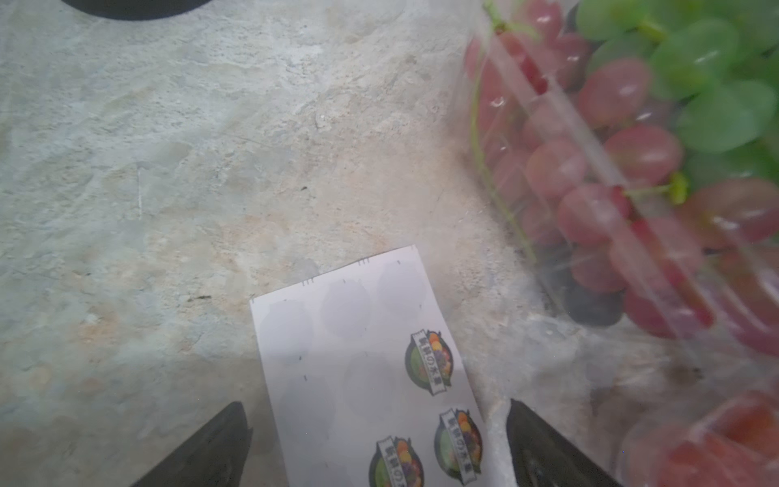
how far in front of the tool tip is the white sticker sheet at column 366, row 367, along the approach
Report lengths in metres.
Approximately 0.013 metres.
